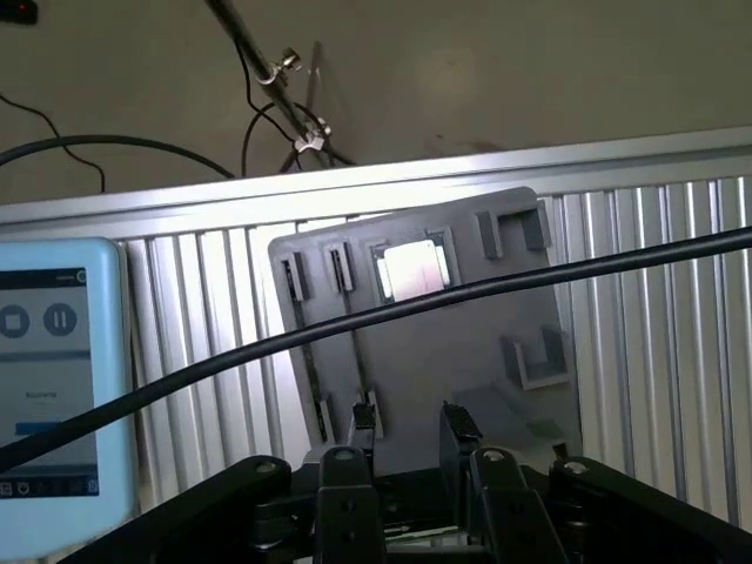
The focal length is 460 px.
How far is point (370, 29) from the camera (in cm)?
117.4
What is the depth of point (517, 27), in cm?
117.7
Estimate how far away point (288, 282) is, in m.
0.334
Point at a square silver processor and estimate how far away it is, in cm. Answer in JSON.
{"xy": [414, 270], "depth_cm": 33.9}
